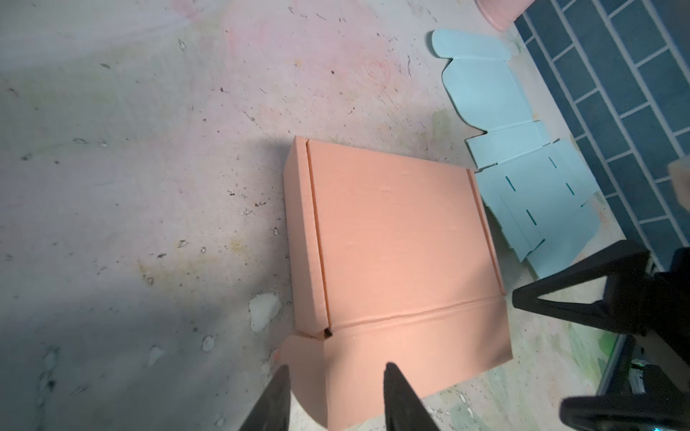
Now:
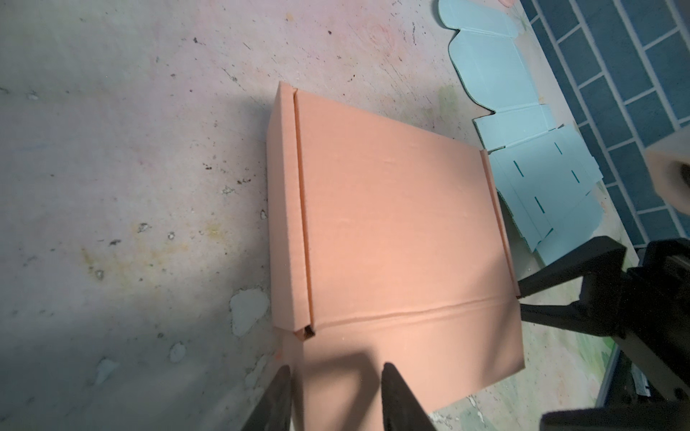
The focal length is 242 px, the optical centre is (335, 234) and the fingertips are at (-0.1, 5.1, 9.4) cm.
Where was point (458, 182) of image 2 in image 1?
[447, 201]
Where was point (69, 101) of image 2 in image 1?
[128, 146]
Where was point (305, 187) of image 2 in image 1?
[319, 219]
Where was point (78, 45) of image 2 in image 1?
[135, 102]
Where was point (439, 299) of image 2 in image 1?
[432, 302]
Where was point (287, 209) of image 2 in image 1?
[306, 238]
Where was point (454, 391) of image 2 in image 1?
[445, 380]
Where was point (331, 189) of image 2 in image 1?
[340, 219]
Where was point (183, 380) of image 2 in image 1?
[213, 366]
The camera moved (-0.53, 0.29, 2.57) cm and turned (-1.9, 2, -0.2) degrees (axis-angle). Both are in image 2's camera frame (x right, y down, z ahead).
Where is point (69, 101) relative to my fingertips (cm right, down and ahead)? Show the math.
Match in image 1: (128, 146)
Lens distortion: small
With the camera's turn undone = (128, 146) rotated by (1.9, -2, 0.2) degrees = (110, 133)
Parallax in x = 110 - 69 = 41 px
Pixels from centre = 110 - 335 = -225 px
Depth = (focal length * move right - pixels from centre * move ahead) / parallax = (242 * (-0.53) - (-225) * 2.57) / 41 = (-128.26 - (-578.25)) / 41 = 449.99 / 41 = 11.0 cm
Right of the camera: about -12.1 cm
Down from the camera: about -5.8 cm
From the fingertips = (right, down, depth) - fingertips = (-12.1, -5.8, 11.0) - (-0.1, 5.1, 9.4) = (-12.0, -10.9, 1.6) cm
Would the fingertips close on that exact spot? no
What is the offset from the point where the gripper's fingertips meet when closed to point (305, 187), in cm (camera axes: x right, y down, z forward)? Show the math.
Match in image 1: (319, 219)
Lens distortion: small, but non-square pixels can throw off triangulation
Depth by eye: about 10.3 cm
Right of the camera = (x - centre x) * depth / focal length = (305 - 335) * 10.3 / 242 = -1.3 cm
Down from the camera = (y - centre y) * depth / focal length = (187 - 234) * 10.3 / 242 = -2.0 cm
From the fingertips = (right, down, depth) - fingertips = (-1.3, -2.0, 10.3) - (-0.1, 5.1, 9.4) = (-1.2, -7.1, 0.9) cm
Would the fingertips close on that exact spot? no
